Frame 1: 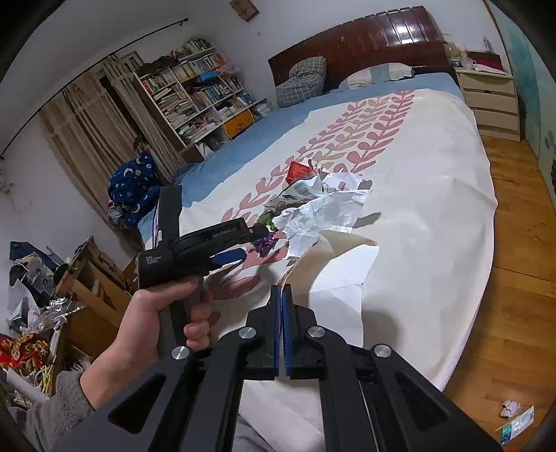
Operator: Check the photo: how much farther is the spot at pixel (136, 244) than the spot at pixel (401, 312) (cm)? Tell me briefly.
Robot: Roughly 200.3 cm.
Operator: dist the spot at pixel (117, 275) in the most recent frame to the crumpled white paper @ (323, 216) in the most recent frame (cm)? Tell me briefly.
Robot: It's about 268.7 cm.
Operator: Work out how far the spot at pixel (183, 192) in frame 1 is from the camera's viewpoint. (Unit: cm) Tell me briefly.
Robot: 114.8 cm.
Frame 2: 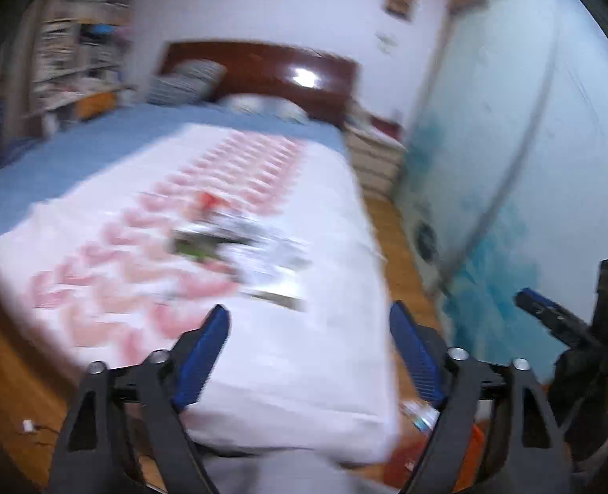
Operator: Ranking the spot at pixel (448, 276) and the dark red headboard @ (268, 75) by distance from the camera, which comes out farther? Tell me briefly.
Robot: I'd go with the dark red headboard @ (268, 75).
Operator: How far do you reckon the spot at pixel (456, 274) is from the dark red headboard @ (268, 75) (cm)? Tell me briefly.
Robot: Approximately 194.5 cm.
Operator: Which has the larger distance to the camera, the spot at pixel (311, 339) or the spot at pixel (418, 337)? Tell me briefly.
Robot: The spot at pixel (311, 339) is deeper.
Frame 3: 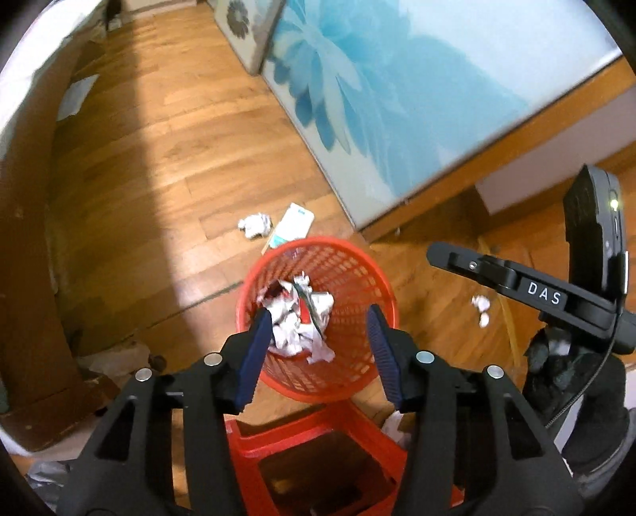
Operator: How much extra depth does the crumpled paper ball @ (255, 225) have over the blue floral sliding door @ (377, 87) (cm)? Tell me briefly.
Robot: That's about 19.6 cm.
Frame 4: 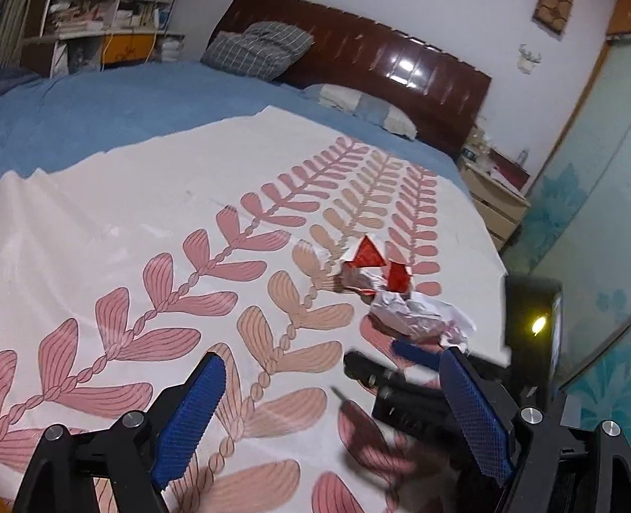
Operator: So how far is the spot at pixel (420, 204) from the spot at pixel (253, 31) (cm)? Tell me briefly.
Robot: The distance is about 163.0 cm.
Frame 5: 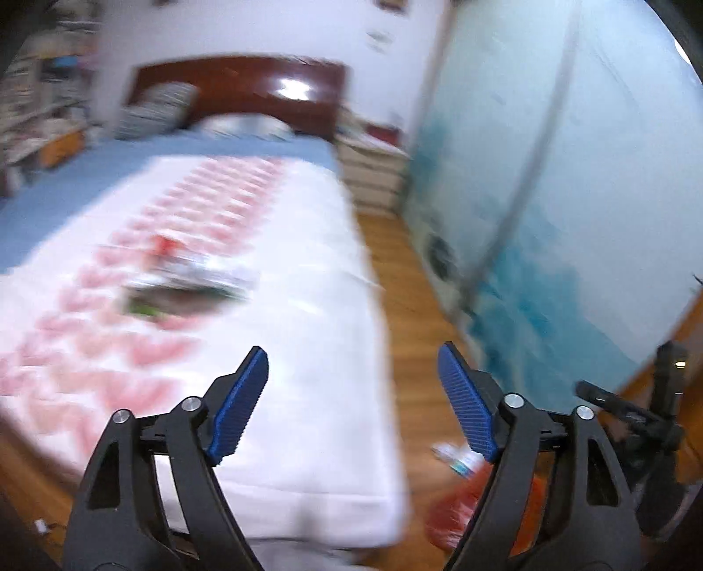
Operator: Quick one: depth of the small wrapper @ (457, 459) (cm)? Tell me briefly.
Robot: The depth is 72.2 cm.
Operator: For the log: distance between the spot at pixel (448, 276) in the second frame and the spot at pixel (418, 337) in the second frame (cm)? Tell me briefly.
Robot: 121.6 cm or so.
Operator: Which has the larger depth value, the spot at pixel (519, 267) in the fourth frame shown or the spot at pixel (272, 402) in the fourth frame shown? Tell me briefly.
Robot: Probably the spot at pixel (519, 267) in the fourth frame shown.
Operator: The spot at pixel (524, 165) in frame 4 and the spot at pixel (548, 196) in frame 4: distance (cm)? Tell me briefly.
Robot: Estimated: 32.8 cm.
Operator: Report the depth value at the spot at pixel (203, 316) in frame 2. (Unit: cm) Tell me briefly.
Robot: Estimated at 26.9 cm.
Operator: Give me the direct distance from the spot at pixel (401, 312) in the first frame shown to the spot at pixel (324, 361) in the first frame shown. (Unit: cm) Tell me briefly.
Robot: I get 14.5 cm.
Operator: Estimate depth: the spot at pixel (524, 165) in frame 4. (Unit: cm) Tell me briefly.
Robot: Roughly 171.7 cm from the viewpoint.
